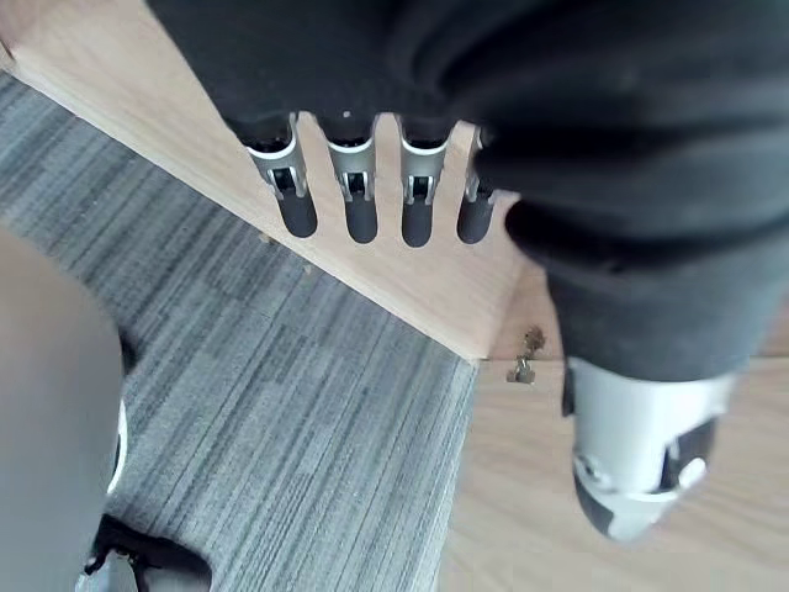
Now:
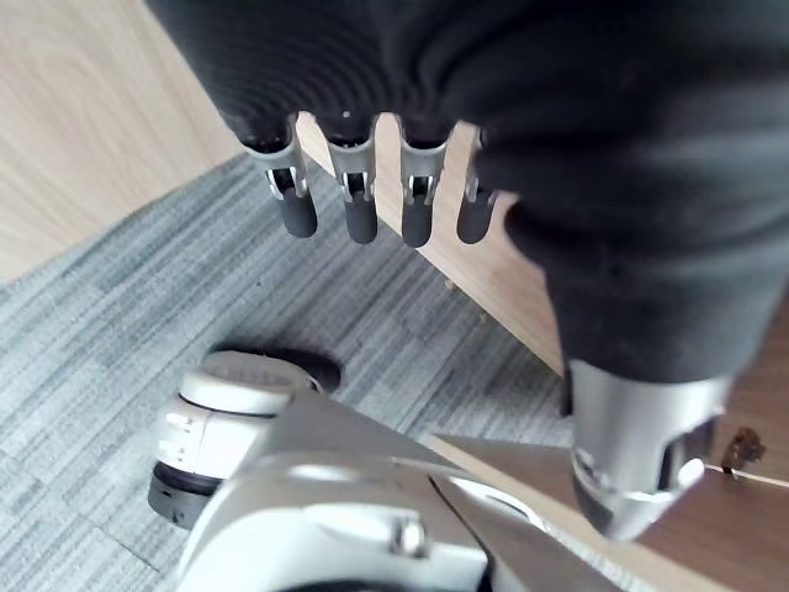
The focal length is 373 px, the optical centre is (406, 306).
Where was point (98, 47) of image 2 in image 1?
out of view
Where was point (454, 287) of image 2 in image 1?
[270, 241]
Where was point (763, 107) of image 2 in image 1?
on the gripper
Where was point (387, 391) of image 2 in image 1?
[210, 361]
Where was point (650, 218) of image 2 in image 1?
on the gripper
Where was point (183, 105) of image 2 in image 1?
out of view
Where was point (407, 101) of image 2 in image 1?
on the gripper
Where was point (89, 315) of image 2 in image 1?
out of view
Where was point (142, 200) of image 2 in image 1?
out of view
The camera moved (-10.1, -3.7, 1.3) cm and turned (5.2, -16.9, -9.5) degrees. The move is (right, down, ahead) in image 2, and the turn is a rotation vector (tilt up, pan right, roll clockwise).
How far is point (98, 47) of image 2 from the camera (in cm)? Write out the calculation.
Match in image 1: out of view, so can't triangulate
Estimated depth ~ 29.9 cm
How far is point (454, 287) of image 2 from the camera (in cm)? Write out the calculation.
Match in image 1: (270, 241)
Lens distortion: small
With the camera's turn undone = (270, 241) rotated by (-5.2, 16.9, 9.5) degrees = (395, 267)
Parallax in x = 395 - 454 = -59 px
Pixels from centre = 395 - 406 = -11 px
Depth = (focal length * move right - pixels from centre * move ahead) / parallax = (373 * (-10.1) - (-11) * 1.3) / (-59) = (-3767.3 - (-14.3)) / (-59) = -3753 / (-59) = 63.6 cm
